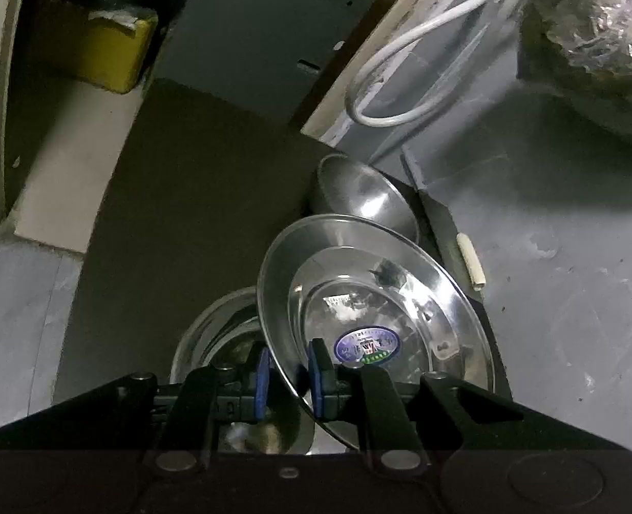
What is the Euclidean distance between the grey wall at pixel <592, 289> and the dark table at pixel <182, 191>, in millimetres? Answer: 465 millimetres
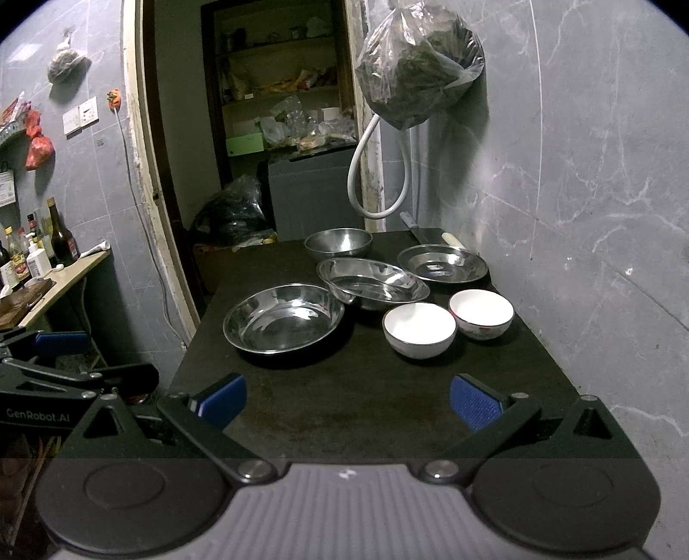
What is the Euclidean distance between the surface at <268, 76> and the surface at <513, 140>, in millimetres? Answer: 1953 millimetres
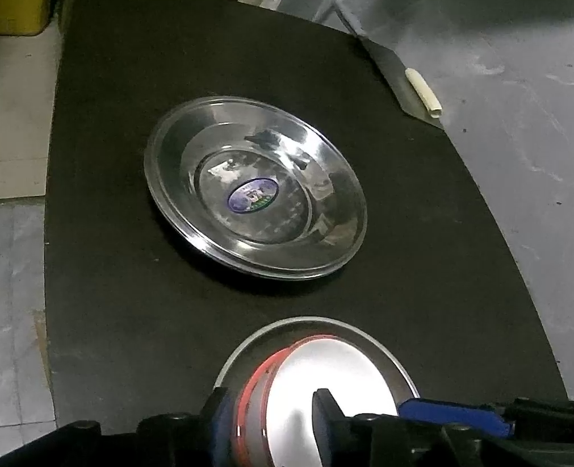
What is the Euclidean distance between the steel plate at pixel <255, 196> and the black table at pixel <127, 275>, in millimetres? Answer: 117 millimetres
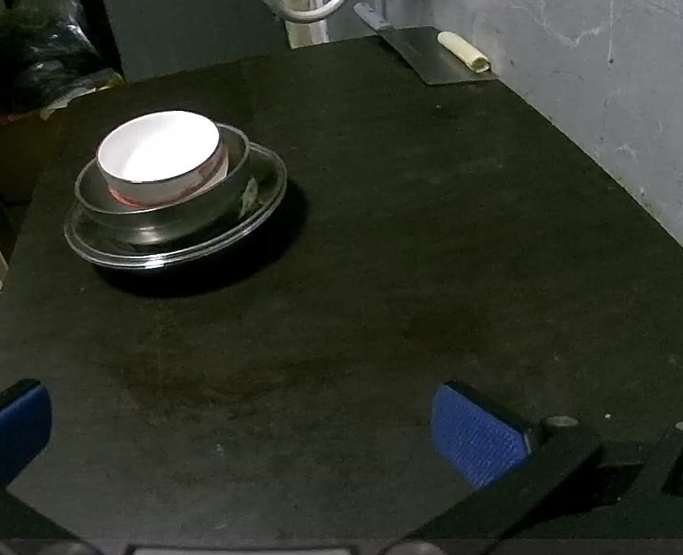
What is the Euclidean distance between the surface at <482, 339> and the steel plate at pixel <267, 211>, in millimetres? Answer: 165 millimetres
